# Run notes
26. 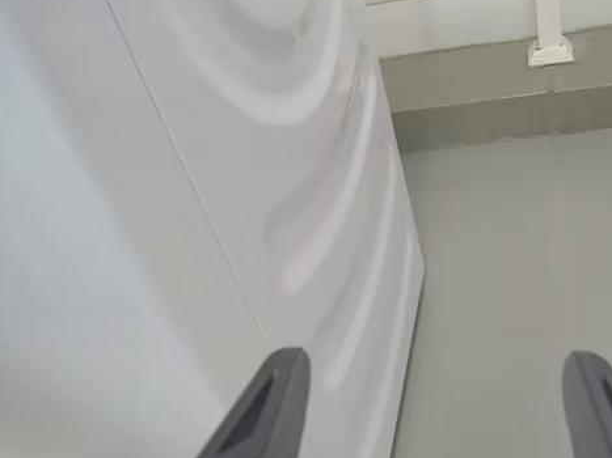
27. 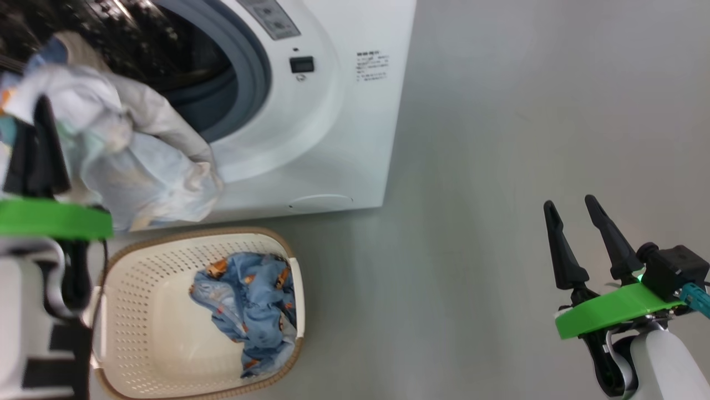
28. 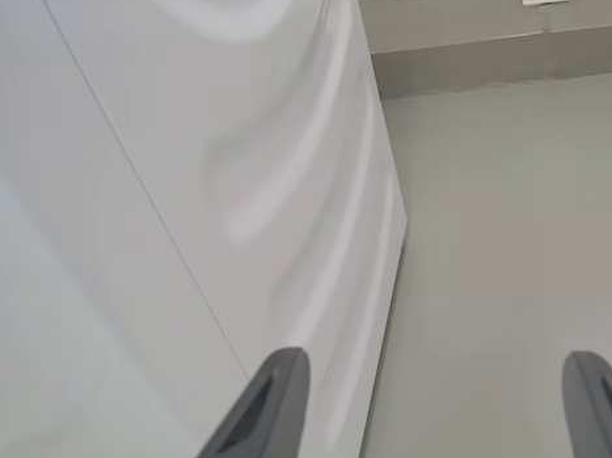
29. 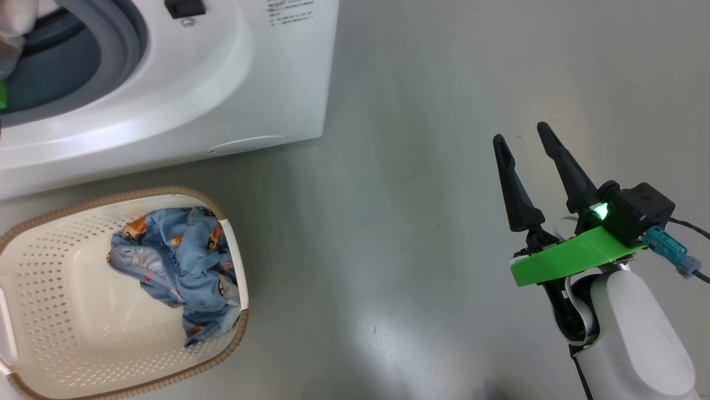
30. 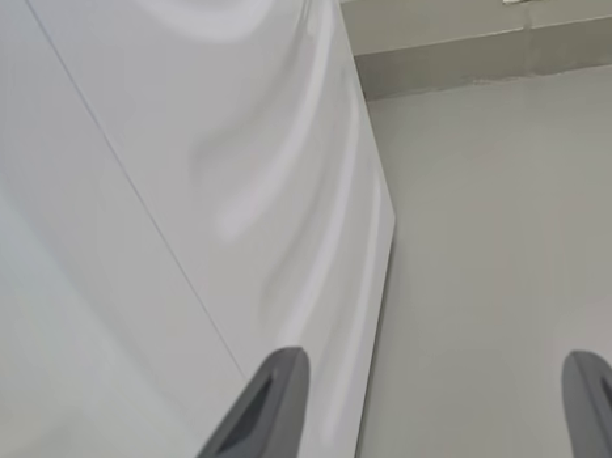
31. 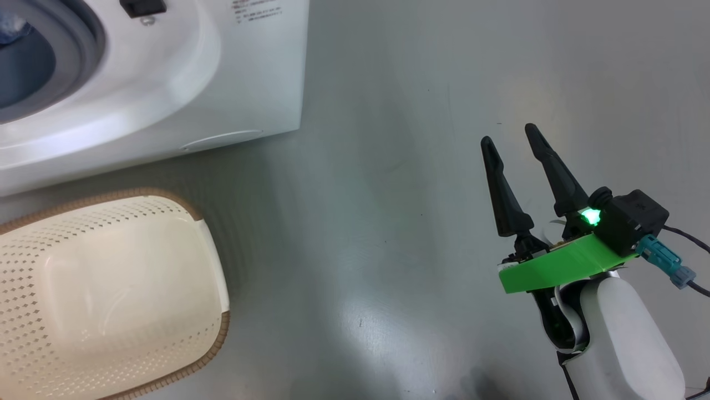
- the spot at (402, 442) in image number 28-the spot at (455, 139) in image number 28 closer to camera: The spot at (402, 442) in image number 28
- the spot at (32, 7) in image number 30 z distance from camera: 22.1 centimetres
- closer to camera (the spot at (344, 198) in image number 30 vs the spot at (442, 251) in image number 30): The spot at (344, 198) in image number 30
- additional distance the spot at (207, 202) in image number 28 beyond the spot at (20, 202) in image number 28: 9.2 centimetres
